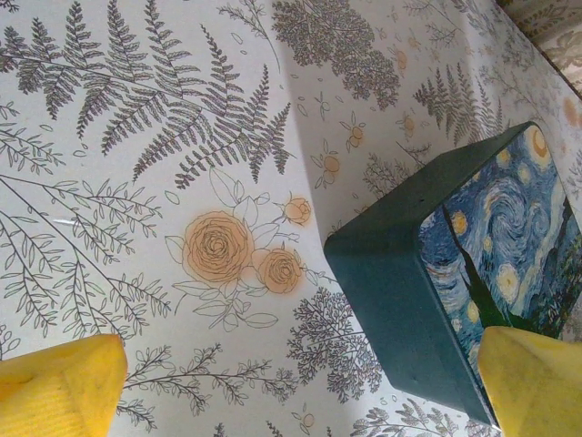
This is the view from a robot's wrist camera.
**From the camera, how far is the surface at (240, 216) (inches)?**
It's about 8.1 in away.

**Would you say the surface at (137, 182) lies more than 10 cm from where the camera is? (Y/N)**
Y

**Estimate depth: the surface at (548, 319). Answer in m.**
0.226 m.

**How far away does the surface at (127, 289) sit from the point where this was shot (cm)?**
About 16.9 cm from the camera.

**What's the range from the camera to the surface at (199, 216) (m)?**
0.192 m, roughly.

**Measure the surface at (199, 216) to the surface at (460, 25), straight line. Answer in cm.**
Looks like 34.2 cm.

